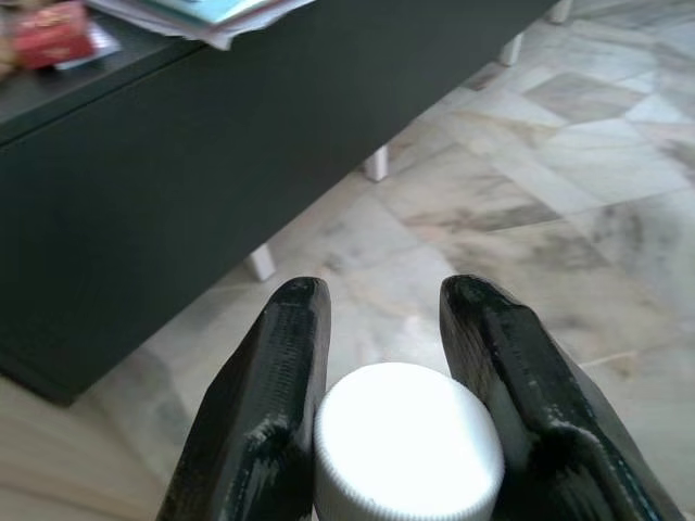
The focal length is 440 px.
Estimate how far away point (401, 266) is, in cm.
94.1
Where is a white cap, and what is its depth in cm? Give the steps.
Location: (407, 440)
Endpoints: (315, 441), (498, 441)
Span in the image = 498 - 315 = 183 px
True span ≈ 2.6 cm
Depth = focal length * true span / span in the image = 440 * 2.6 / 183 = 6.3 cm
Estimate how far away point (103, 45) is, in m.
0.411
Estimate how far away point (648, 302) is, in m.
0.869
